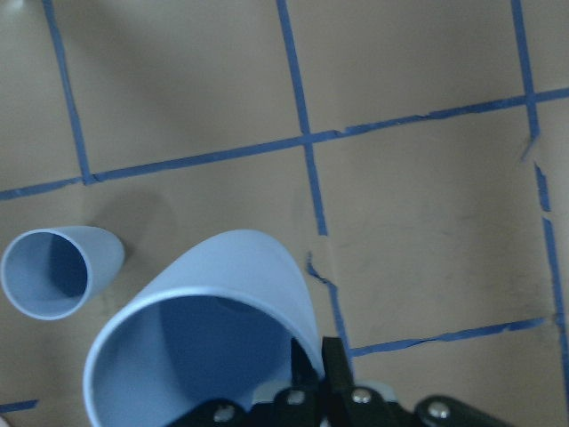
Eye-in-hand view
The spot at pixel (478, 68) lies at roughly 42.2 cm from the camera.
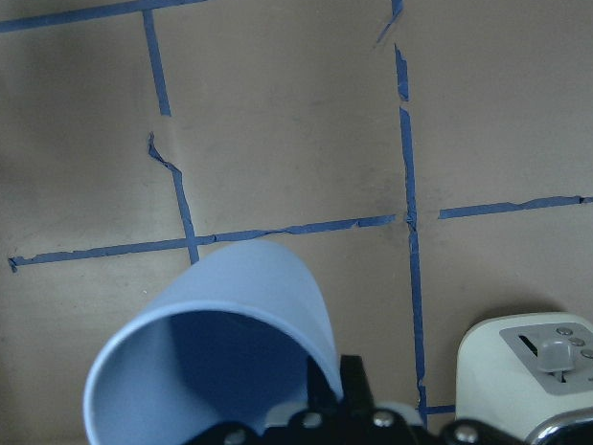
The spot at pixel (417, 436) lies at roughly 10.9 cm from the camera.
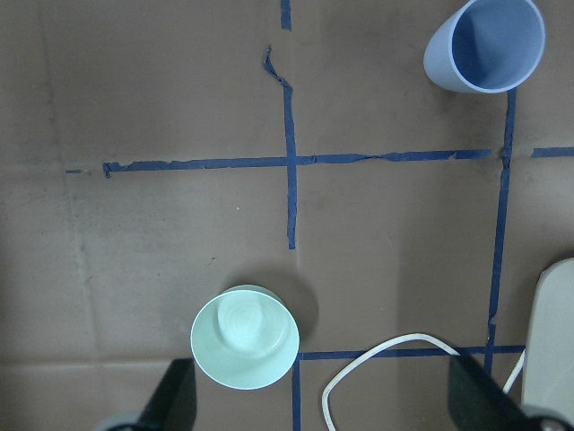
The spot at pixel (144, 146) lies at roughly 45.0 cm from the camera.
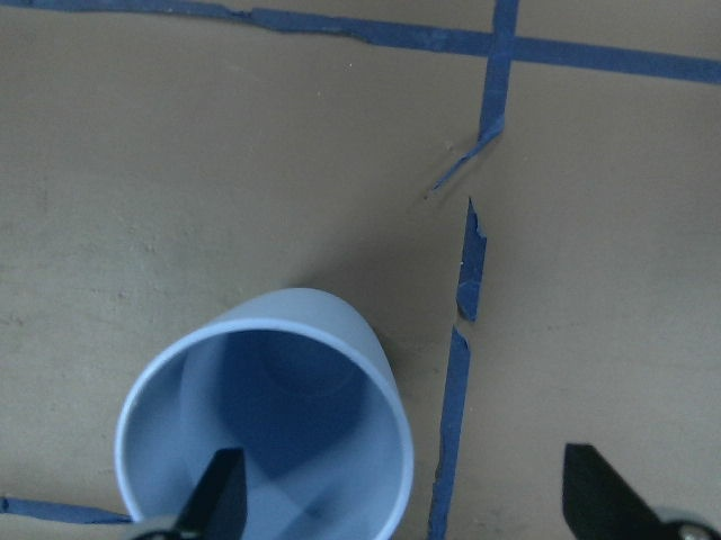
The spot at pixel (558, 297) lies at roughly 23.2 cm from the camera.
